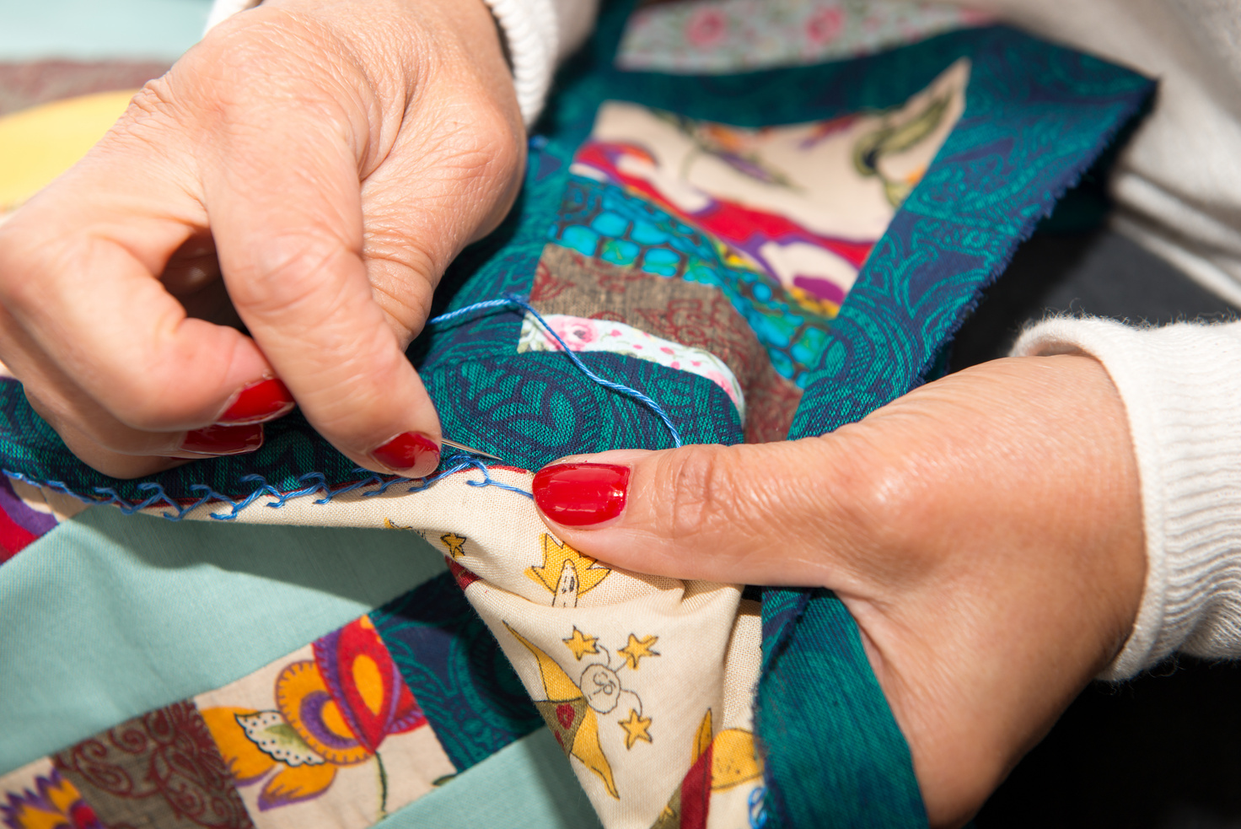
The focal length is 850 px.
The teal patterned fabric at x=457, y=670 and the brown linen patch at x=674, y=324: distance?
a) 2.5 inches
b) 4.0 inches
a)
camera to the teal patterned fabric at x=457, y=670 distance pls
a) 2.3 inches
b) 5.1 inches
b)
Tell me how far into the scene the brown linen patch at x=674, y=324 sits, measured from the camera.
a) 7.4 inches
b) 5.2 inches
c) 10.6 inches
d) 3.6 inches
b)
